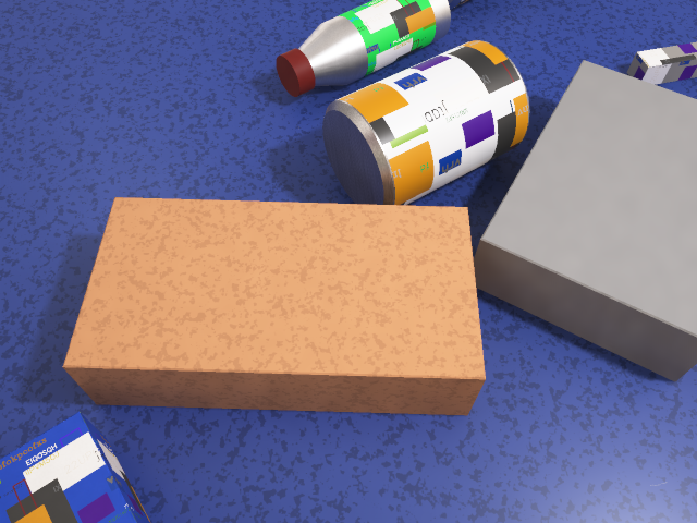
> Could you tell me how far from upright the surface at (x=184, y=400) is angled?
0°
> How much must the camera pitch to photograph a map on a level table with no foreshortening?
34°
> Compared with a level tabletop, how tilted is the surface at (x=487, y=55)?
1°
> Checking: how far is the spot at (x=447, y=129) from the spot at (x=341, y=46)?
121 millimetres
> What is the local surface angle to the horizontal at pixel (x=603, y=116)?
0°
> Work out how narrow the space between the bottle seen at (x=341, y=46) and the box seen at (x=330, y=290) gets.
121 millimetres
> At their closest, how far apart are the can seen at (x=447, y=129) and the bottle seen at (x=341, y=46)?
46 millimetres
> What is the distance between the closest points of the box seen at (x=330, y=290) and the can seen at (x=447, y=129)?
12 millimetres
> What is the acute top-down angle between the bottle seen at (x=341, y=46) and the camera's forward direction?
52°
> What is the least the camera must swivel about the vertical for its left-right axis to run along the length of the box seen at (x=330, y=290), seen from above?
1°
